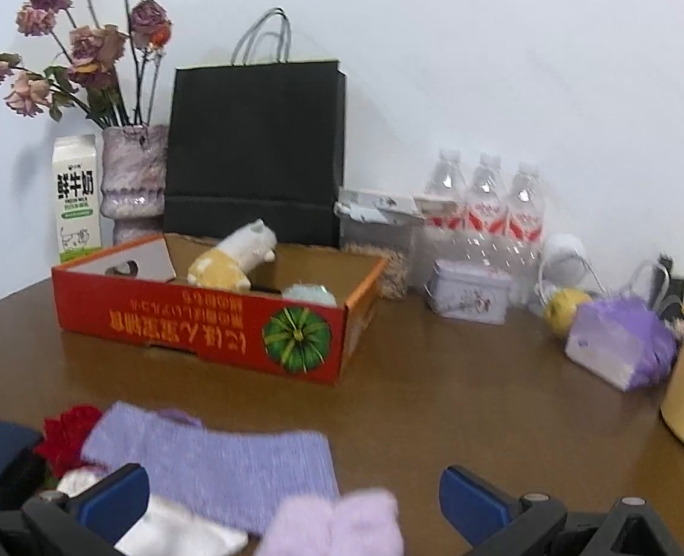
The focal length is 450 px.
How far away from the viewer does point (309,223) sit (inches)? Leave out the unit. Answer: 23.7
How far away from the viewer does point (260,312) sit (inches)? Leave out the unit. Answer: 14.3
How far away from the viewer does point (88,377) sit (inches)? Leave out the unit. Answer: 13.4
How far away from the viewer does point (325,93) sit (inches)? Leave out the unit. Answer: 21.9
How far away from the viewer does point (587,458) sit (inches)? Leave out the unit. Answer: 11.4
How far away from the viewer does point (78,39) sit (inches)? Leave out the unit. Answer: 18.5
